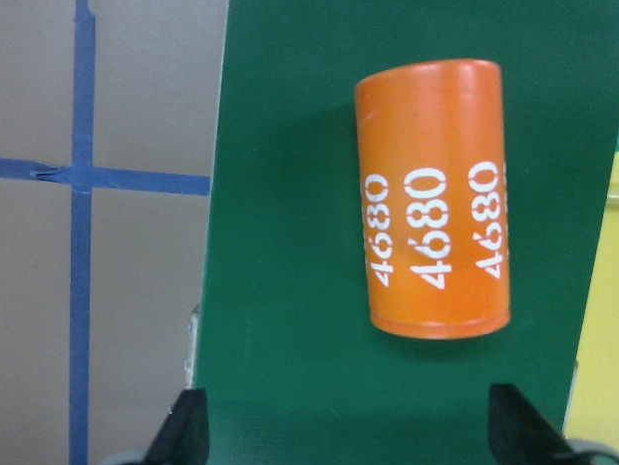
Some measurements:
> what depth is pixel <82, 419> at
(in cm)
I'd say 25 centimetres.
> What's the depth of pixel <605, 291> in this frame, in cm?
It's about 25 centimetres away.
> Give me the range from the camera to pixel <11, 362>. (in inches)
Pixel <11, 362> sits about 10 inches away.
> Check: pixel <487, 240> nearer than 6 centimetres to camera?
no
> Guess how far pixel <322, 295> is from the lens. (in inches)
Roughly 7 inches.
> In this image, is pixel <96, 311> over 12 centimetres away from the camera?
yes
